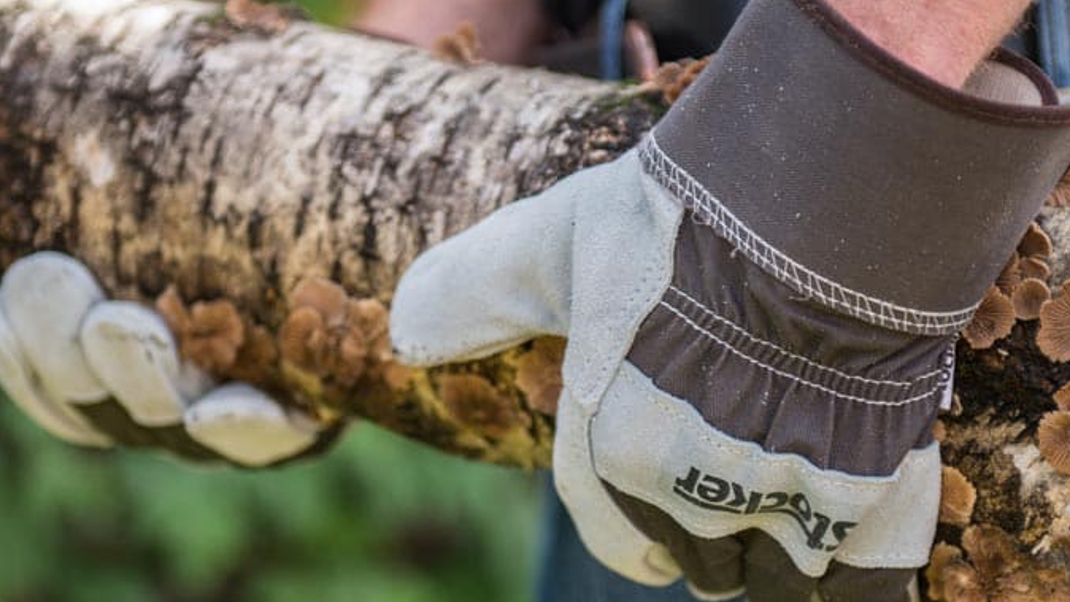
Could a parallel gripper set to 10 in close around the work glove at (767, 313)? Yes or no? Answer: yes
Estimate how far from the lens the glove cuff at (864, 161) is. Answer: 27.7 in
